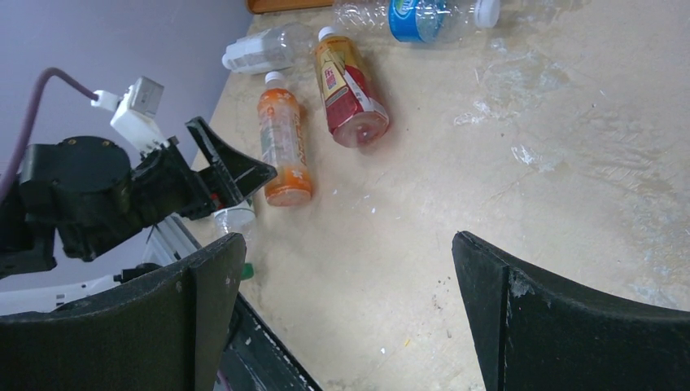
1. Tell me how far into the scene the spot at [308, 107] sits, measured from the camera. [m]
about 0.559 m
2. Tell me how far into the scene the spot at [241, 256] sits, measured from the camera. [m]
about 0.146 m
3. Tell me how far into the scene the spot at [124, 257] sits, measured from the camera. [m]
about 0.784 m
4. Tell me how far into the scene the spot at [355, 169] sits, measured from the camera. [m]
about 0.477 m
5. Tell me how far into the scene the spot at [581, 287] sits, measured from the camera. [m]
about 0.088 m
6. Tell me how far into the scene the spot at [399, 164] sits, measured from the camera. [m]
about 0.434 m
